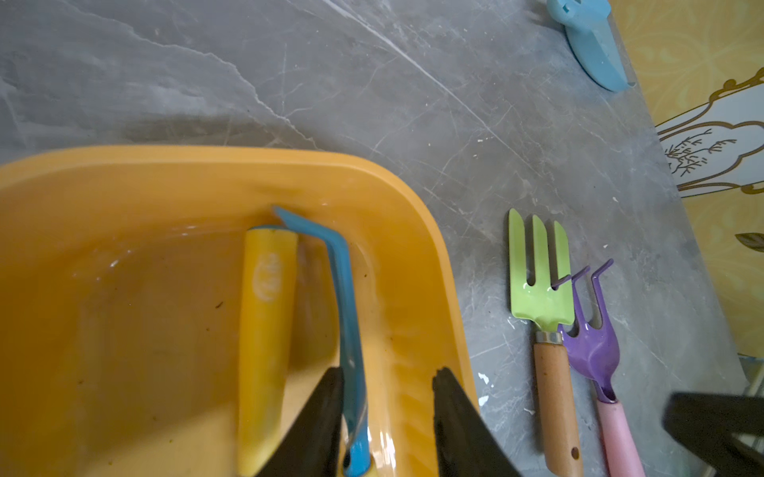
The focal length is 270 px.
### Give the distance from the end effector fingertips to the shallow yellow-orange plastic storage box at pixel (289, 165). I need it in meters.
0.083

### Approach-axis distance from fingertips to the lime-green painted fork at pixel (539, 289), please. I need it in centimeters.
12.1

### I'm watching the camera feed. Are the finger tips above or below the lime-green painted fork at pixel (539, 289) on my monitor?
below

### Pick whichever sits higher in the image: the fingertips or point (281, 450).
the fingertips

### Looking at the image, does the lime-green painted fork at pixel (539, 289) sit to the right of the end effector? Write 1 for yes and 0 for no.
1

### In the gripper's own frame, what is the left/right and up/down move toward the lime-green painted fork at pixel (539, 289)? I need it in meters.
0.135 right / 0.058 down

